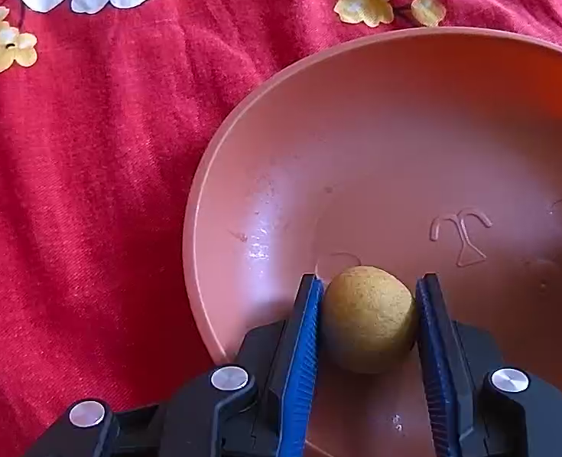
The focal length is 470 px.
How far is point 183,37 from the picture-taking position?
0.157 meters

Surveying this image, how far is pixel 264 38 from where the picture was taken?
0.159 metres

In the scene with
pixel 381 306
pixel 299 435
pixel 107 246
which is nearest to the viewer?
pixel 299 435

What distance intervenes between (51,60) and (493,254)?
16.5 centimetres

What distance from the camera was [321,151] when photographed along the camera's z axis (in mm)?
136

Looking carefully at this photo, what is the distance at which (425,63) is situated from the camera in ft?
0.455

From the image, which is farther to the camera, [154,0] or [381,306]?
[154,0]

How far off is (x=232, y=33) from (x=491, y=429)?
148 millimetres

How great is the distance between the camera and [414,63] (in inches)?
5.45

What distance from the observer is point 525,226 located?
135mm

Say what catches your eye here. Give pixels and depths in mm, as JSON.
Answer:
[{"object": "shallow pink plastic bowl", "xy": [291, 119], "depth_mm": 132}, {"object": "small round tan fruit", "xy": [369, 319], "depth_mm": 106}]

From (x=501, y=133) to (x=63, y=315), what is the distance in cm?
14.8

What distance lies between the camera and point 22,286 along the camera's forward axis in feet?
0.404

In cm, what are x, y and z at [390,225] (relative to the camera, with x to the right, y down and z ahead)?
(3.2, -0.1, 13.6)

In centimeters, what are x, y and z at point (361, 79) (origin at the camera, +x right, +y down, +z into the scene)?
(2.4, -4.5, 13.7)

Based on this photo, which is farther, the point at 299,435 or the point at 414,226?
the point at 414,226

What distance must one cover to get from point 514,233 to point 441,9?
0.091 meters

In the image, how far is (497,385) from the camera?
0.240 feet
